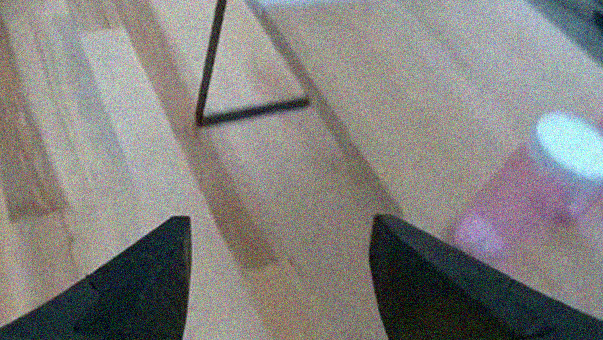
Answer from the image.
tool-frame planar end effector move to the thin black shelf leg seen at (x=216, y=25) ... left 2.5 cm; up 1.5 cm
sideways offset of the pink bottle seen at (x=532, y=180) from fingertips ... right 8.5 cm
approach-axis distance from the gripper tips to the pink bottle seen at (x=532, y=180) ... 5.3 cm
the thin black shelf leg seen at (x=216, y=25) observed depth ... 34.4 cm
